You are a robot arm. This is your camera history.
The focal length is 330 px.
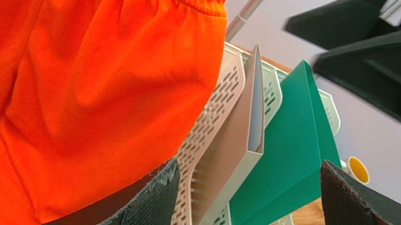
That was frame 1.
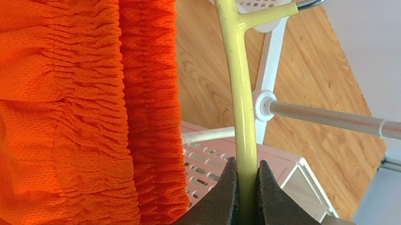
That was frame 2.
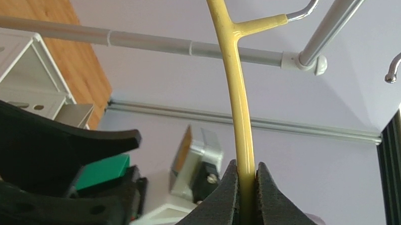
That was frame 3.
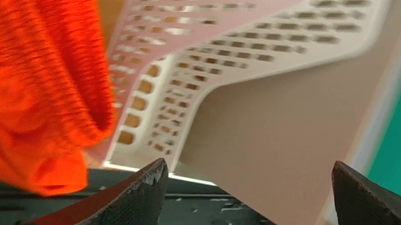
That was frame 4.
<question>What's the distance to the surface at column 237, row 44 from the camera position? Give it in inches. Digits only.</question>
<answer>14.6</answer>
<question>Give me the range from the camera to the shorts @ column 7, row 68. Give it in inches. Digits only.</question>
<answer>11.1</answer>
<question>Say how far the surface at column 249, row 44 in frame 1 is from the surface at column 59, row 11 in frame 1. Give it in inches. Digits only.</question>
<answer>33.4</answer>
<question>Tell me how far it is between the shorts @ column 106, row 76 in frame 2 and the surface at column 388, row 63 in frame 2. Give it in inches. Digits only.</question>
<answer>28.0</answer>
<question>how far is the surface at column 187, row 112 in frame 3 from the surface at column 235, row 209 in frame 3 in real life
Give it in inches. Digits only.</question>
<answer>42.4</answer>
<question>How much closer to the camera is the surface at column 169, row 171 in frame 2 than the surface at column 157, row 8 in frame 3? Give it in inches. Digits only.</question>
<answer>25.6</answer>
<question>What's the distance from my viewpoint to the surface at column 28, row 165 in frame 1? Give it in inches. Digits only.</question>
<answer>20.1</answer>
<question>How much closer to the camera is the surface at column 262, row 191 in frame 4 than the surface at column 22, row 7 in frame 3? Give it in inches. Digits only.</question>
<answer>17.6</answer>
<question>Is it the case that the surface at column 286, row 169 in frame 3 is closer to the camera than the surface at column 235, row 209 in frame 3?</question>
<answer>Nope</answer>
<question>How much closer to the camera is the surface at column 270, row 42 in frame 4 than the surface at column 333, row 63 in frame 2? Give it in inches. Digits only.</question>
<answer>15.8</answer>
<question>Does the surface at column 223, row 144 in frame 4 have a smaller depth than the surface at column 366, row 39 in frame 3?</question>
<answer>Yep</answer>
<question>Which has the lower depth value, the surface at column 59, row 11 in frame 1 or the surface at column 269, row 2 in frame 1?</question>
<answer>surface at column 59, row 11 in frame 1</answer>
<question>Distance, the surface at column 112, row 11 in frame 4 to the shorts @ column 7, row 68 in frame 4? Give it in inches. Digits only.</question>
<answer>6.1</answer>
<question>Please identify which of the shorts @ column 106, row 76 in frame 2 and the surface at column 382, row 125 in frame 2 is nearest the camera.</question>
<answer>shorts @ column 106, row 76 in frame 2</answer>
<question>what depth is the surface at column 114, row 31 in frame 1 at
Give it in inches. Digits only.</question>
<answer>12.0</answer>
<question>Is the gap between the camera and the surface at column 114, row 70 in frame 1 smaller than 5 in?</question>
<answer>Nope</answer>
